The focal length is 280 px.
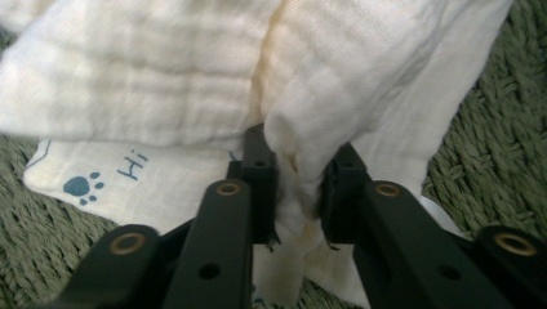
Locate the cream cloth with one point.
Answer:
(303, 83)

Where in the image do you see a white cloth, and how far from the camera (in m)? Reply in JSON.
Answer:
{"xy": [97, 174], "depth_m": 0.108}

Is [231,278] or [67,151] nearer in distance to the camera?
[231,278]

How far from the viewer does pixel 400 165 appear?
0.10 m

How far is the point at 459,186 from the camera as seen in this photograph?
107mm

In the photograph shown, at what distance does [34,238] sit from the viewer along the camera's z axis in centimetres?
13.3

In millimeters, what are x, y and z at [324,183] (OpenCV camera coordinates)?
(17, 9, 91)

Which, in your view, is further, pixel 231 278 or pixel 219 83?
pixel 219 83

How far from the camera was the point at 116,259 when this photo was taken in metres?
0.06

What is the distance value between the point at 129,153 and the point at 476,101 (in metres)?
0.13

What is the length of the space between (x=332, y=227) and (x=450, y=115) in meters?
0.06

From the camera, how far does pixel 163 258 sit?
62 mm

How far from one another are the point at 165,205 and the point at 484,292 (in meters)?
0.10

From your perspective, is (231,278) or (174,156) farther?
(174,156)

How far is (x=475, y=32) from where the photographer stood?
0.281ft

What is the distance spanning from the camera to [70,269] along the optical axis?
0.13 meters

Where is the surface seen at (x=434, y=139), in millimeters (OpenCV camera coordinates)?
(54, -5, 93)

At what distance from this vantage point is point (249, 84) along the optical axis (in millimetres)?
99

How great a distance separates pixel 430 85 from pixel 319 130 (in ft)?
0.13
